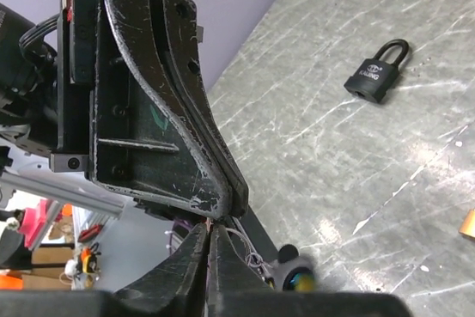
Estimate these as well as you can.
**Question:** Edge to edge, how wide is the black padlock? A rough figure will do.
**Answer:** 5 centimeters

**Question:** What length does the black padlock have? A rough figure will do.
**Answer:** 9 centimeters

